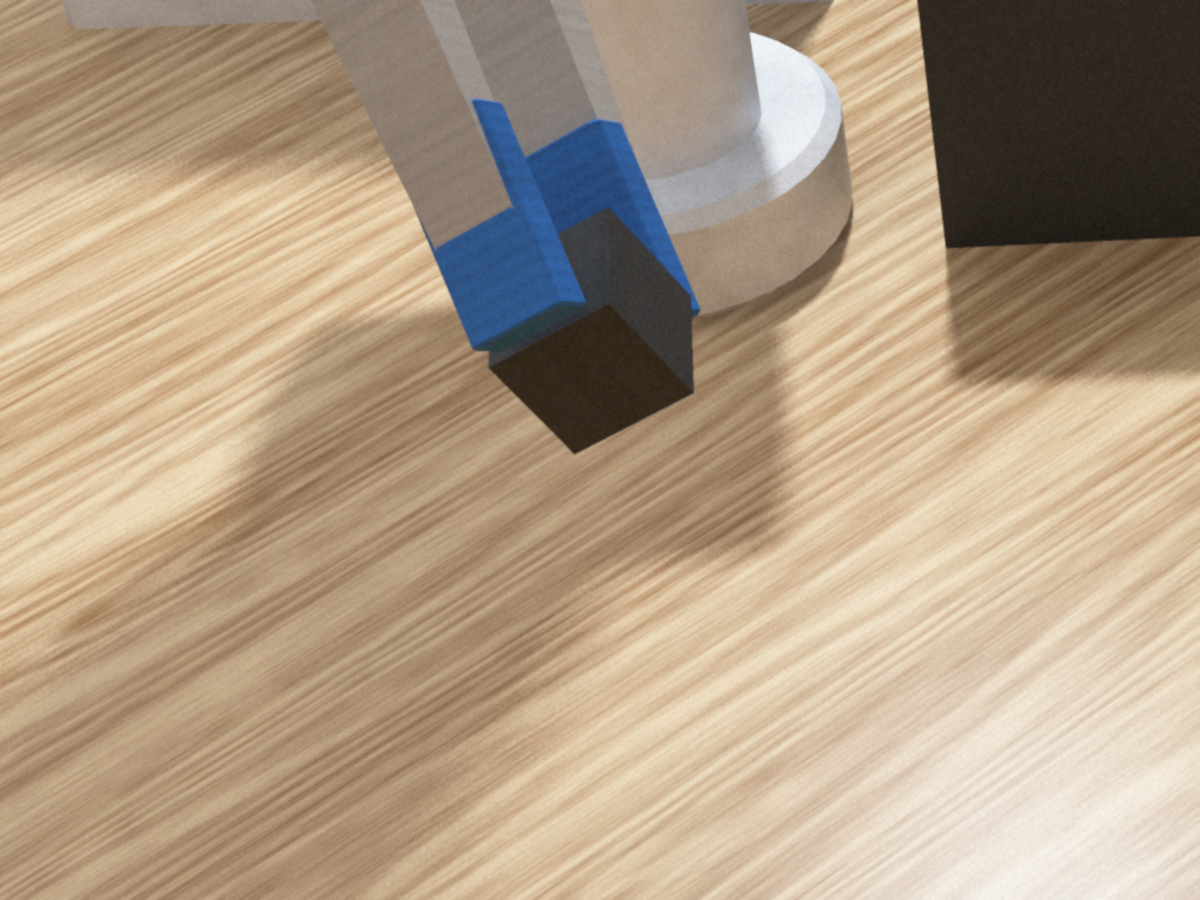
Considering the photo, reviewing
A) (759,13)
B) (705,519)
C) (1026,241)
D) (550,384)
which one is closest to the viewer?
(550,384)

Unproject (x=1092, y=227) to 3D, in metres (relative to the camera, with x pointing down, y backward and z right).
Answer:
(-0.059, -0.959, 0.131)

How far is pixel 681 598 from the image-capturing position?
87.3 cm

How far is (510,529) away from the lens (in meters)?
0.904

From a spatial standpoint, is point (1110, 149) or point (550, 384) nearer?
point (550, 384)

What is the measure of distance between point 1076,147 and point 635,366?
42.0 centimetres

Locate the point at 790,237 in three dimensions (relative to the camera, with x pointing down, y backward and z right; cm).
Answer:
(-5.6, -95.6, 5.1)

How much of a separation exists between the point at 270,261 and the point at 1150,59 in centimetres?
25.6

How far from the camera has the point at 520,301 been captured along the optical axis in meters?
0.533

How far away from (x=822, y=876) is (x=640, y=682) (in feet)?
0.267

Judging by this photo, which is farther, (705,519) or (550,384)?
(705,519)

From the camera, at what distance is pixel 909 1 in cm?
107.2

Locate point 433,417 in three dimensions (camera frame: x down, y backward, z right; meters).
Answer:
(-0.009, -0.946, -0.044)

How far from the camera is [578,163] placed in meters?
0.575

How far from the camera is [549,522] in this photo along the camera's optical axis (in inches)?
35.57

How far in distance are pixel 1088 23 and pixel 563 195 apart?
0.374m

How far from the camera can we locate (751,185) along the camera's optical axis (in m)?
0.945

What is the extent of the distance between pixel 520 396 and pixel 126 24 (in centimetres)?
60.8

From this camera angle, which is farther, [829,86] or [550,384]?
[829,86]

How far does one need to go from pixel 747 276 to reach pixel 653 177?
3.6cm

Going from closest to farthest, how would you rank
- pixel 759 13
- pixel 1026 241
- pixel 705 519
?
pixel 705 519 → pixel 1026 241 → pixel 759 13

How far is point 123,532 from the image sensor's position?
3.042ft

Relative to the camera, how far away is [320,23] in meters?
1.115
